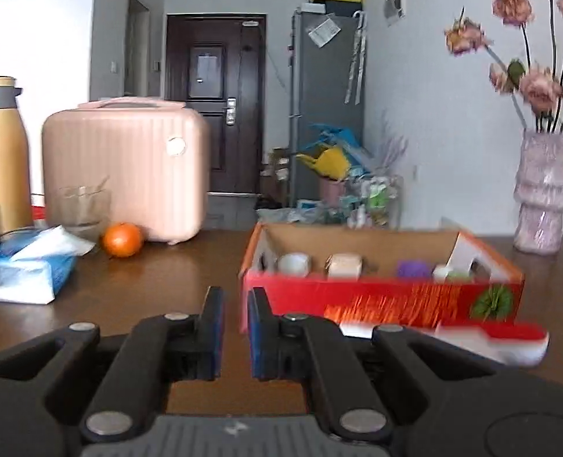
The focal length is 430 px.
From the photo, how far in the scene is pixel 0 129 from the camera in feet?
2.185

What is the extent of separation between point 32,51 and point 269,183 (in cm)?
282.1

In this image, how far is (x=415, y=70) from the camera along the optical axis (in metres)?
2.106

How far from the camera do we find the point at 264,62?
186.38 inches

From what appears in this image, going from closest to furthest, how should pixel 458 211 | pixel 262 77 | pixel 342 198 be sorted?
pixel 458 211 → pixel 342 198 → pixel 262 77

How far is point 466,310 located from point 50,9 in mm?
3119

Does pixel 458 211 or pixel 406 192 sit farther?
pixel 406 192

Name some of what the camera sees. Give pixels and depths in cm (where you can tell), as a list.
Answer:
- red cardboard box [379,297]: 45.0 cm
- tissue pack [31,267]: 46.4 cm
- glass [81,209]
- yellow flask [6,151]: 67.4 cm
- pink case [130,168]: 69.8 cm

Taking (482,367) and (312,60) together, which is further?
(312,60)

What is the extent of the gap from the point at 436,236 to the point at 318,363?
0.627m

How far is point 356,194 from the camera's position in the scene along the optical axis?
2.401 meters

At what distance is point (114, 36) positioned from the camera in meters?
2.996

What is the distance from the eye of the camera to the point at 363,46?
3.082 meters

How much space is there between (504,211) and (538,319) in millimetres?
916

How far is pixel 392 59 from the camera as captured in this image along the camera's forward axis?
2.469 meters

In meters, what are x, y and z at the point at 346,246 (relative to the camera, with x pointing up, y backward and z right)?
(-0.028, -0.667, 0.101)

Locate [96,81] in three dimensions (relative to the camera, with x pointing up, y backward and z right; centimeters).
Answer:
(104.0, -276.5, -131.0)

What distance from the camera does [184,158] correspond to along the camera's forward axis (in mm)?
703
